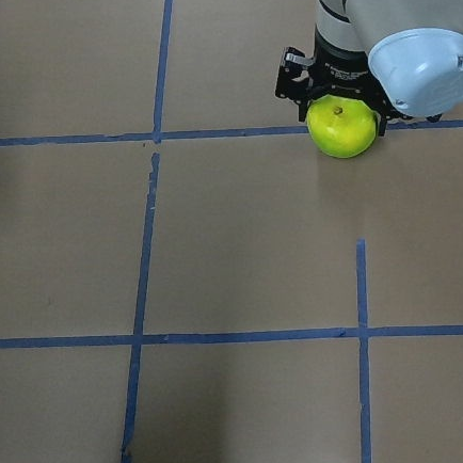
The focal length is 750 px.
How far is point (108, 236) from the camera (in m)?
0.846
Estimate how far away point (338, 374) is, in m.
0.768
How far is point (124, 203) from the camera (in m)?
0.865
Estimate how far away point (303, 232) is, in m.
0.833
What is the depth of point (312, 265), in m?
0.819
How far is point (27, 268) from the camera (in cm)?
83.3
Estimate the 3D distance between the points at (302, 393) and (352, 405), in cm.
5.3
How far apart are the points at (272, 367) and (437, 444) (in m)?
0.183
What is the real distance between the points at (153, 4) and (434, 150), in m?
0.418
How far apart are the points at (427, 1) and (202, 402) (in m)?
0.480
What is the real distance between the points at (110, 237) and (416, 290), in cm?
35.0
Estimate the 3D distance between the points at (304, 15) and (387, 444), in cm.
51.7
